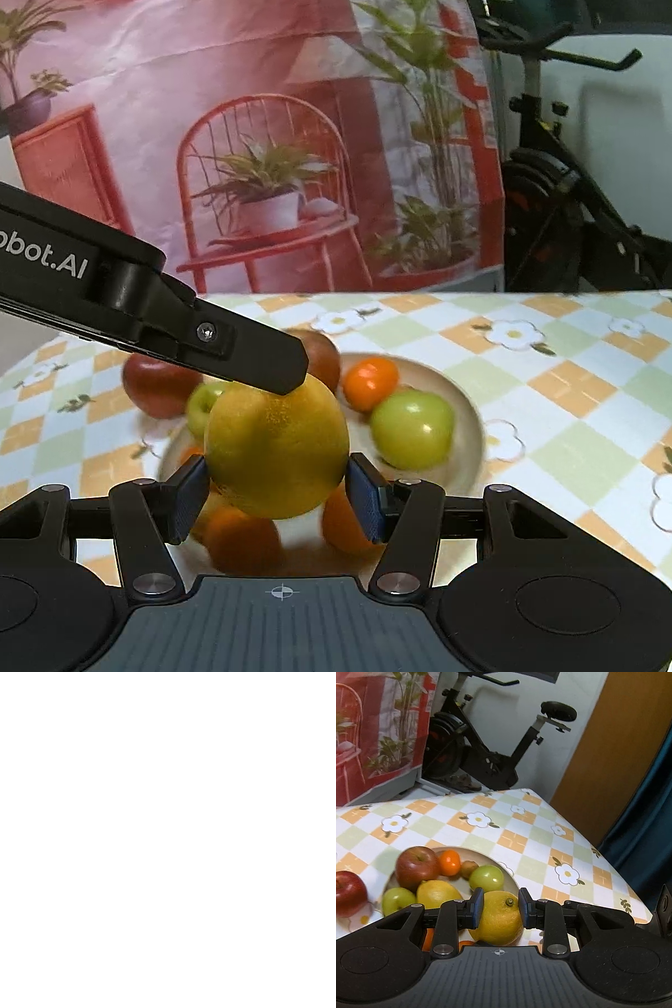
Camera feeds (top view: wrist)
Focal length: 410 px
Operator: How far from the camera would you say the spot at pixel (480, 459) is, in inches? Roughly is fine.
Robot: Approximately 8 in.
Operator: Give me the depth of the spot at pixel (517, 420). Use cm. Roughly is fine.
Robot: Looks like 26 cm.
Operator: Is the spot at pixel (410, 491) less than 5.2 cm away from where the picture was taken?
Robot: No.
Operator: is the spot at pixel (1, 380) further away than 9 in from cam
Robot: Yes.
